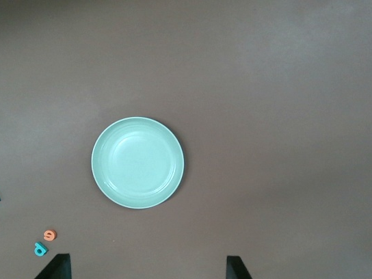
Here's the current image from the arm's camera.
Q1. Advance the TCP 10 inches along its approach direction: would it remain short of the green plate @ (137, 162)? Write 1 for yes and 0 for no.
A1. 1

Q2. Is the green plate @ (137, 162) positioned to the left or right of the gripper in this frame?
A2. Left.

